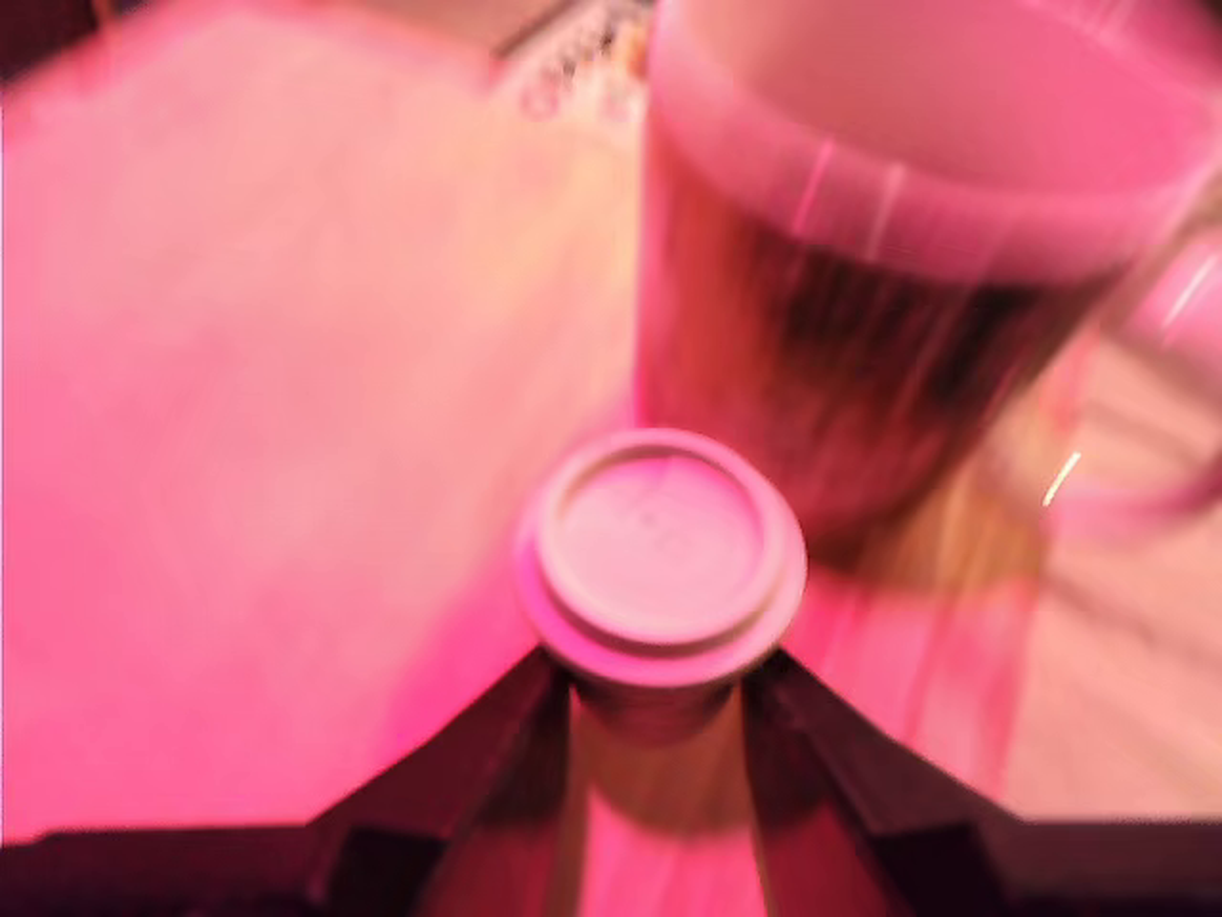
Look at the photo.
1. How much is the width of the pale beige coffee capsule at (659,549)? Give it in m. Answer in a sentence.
The real-world width of the pale beige coffee capsule at (659,549) is close to 0.031 m.
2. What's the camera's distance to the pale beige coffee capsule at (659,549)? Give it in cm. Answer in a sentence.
Along the camera's viewing axis, the pale beige coffee capsule at (659,549) is 9.5 cm out.
